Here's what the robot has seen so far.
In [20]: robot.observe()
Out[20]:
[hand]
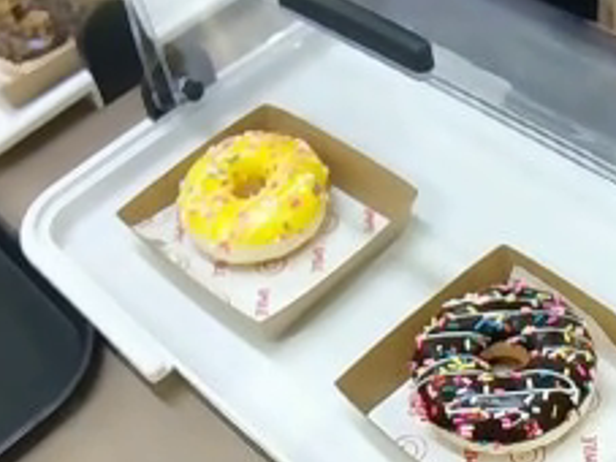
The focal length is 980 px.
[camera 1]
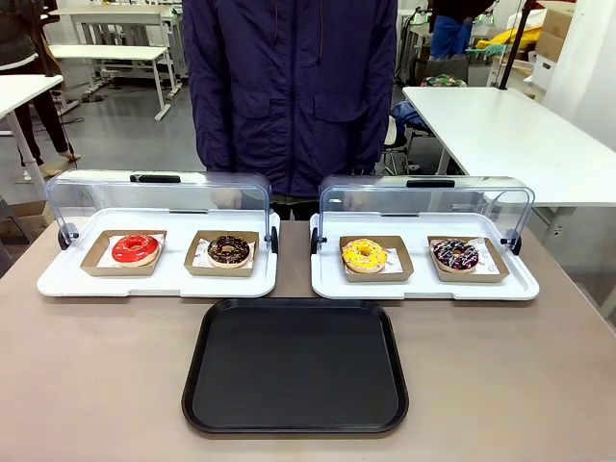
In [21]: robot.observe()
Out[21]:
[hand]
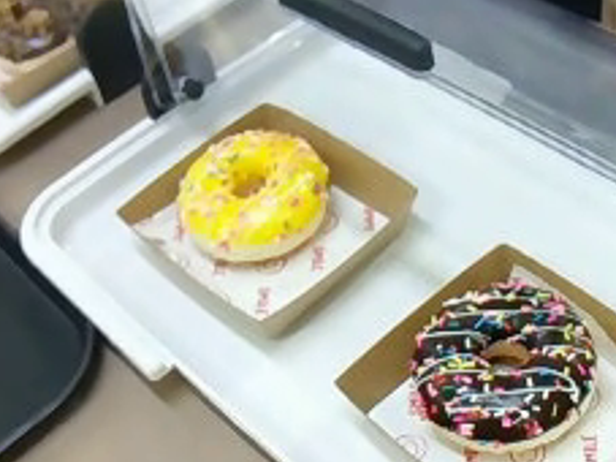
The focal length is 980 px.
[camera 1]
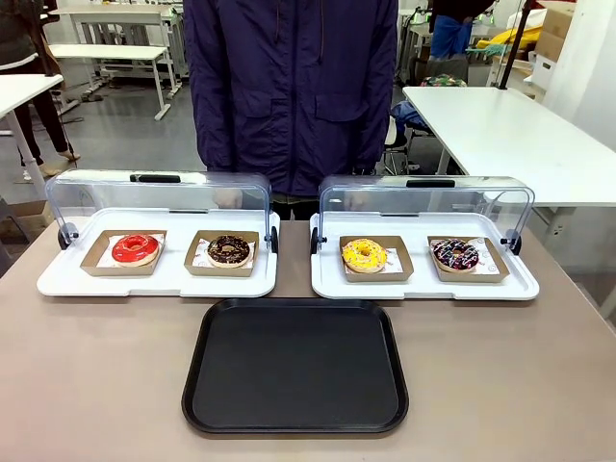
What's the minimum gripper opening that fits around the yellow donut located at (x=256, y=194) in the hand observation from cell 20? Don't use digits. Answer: Ten centimetres
